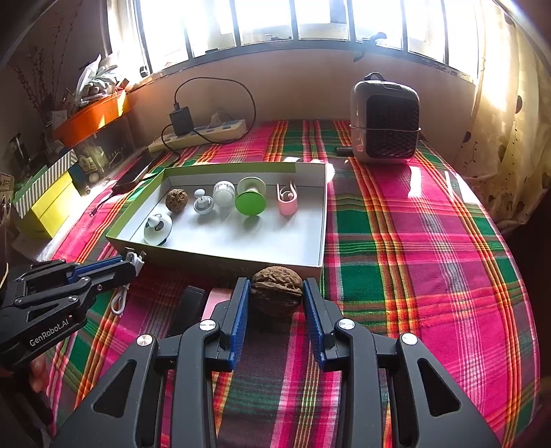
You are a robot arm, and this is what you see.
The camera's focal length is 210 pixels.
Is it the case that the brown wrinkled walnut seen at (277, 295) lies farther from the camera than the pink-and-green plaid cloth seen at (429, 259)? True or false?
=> False
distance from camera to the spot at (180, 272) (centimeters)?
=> 19.4 centimeters
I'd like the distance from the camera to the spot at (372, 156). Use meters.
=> 0.280 meters
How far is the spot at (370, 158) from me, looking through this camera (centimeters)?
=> 28.2 centimeters
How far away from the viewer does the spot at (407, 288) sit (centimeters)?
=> 15.3 centimeters
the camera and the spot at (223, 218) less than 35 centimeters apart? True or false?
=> True
